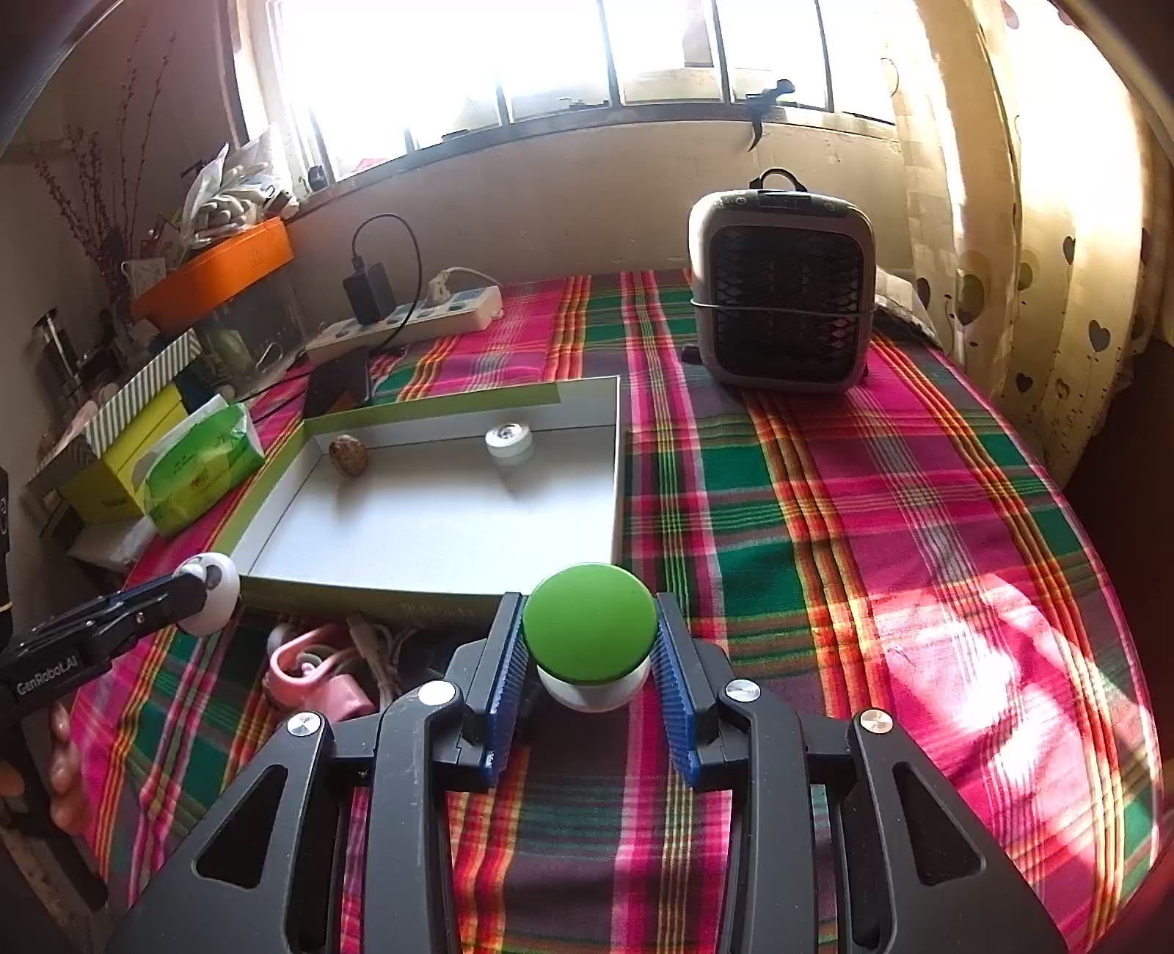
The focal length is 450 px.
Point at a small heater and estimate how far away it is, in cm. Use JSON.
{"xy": [784, 266], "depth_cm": 21.7}
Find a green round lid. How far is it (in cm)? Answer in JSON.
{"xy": [588, 621], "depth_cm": 10.5}
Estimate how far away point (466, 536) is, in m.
0.229
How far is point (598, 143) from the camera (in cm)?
42.6
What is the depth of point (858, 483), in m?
0.214
